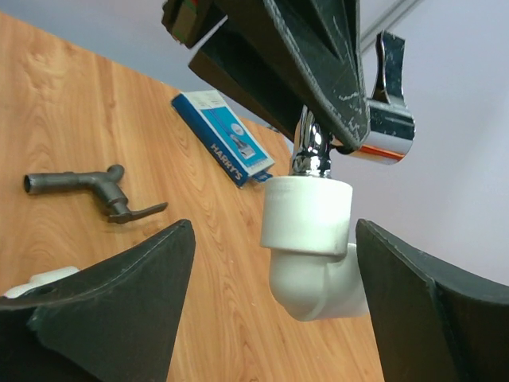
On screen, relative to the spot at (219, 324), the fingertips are higher.
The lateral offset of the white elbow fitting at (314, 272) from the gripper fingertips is 20 mm right.
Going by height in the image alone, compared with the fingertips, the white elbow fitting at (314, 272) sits lower.
